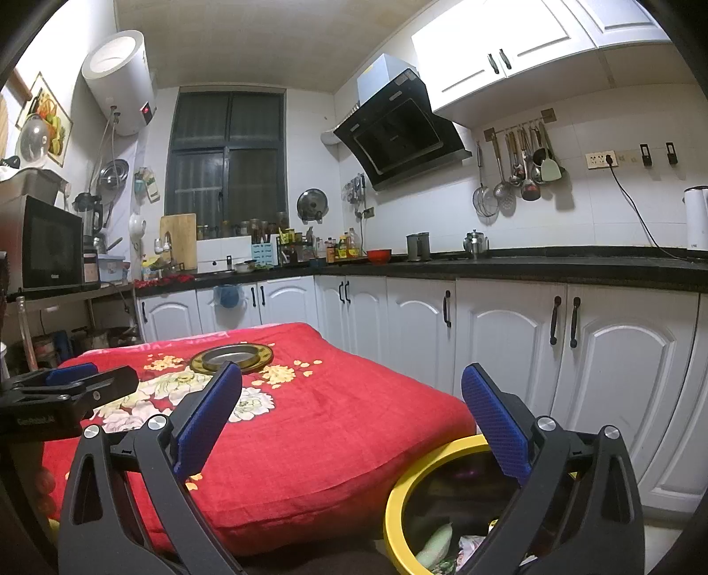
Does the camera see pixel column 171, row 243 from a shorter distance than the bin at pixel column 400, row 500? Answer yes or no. No.
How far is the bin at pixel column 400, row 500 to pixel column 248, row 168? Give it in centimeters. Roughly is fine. Roughly 262 cm.
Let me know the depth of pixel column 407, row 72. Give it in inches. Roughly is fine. Roughly 40 in.
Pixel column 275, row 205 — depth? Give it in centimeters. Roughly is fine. Roughly 232 cm.
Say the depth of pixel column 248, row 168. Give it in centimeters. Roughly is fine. Roughly 222 cm.
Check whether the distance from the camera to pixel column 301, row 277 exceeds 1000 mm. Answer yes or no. Yes.
